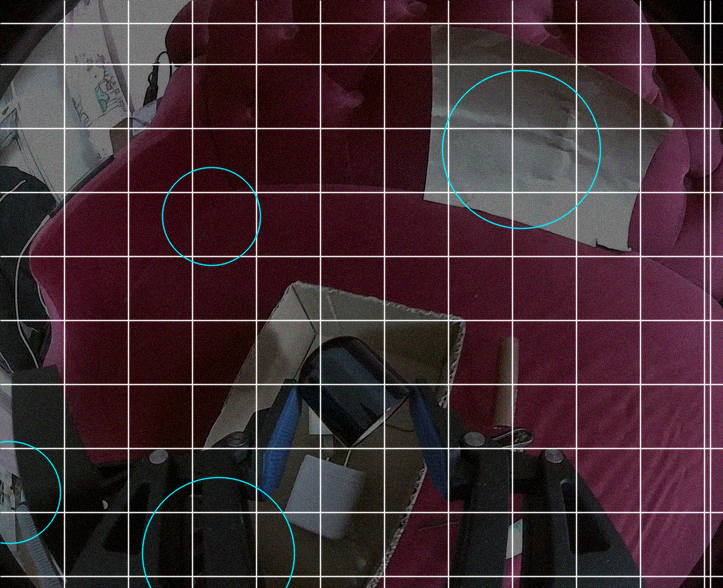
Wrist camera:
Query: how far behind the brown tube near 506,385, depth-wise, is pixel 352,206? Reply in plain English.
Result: 16.4 cm, approximately.
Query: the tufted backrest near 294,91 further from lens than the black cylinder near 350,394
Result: yes
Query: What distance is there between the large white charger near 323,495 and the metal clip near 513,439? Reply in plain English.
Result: Approximately 13.8 cm.
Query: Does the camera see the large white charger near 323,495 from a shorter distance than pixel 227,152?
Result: yes
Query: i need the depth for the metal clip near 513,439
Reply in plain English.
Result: Somewhere near 16.5 cm.
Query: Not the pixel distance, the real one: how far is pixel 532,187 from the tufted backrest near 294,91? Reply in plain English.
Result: About 35.7 cm, straight-line.
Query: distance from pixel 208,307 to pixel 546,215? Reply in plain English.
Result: Around 42.2 cm, point to point.
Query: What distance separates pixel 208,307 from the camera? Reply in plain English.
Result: That's 28.1 cm.
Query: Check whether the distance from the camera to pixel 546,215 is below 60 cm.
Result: yes
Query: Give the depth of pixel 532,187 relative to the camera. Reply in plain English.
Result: Roughly 27.1 cm.
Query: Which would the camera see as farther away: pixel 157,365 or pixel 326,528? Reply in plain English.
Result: Pixel 157,365, by depth.
